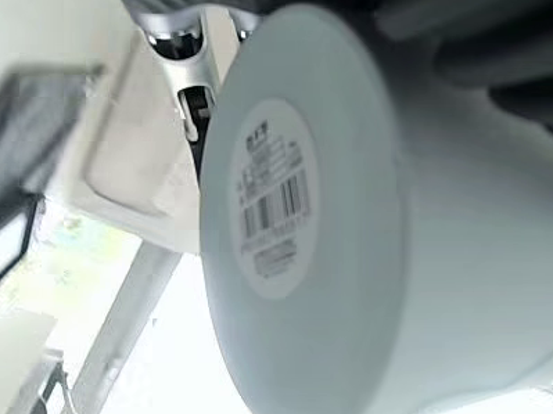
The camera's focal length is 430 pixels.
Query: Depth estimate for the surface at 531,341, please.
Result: roughly 0.069 m
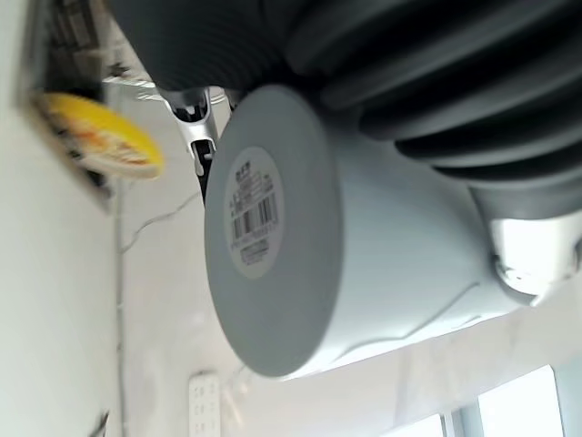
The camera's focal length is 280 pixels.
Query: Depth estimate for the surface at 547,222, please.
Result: roughly 0.062 m
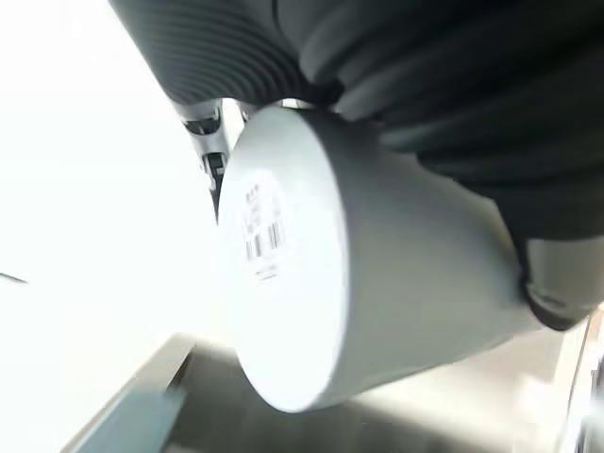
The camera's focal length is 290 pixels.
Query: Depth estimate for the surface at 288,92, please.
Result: roughly 0.079 m
